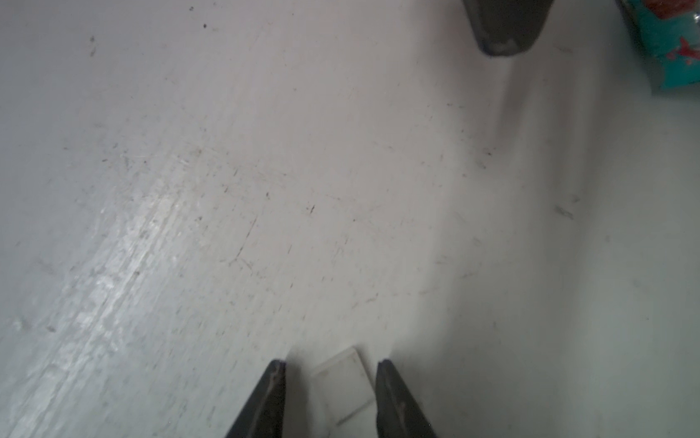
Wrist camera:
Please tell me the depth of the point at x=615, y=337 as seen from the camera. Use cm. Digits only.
13.3

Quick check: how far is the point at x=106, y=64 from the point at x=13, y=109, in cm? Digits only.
3.6

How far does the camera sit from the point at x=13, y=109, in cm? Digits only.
9.7

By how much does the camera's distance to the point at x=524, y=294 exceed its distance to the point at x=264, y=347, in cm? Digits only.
2.9

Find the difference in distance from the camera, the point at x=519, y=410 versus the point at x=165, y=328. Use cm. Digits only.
2.2

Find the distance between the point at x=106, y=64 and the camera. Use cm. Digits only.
10.9

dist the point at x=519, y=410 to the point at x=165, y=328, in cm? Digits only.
13.5

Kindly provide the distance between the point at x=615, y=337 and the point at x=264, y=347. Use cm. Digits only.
15.0

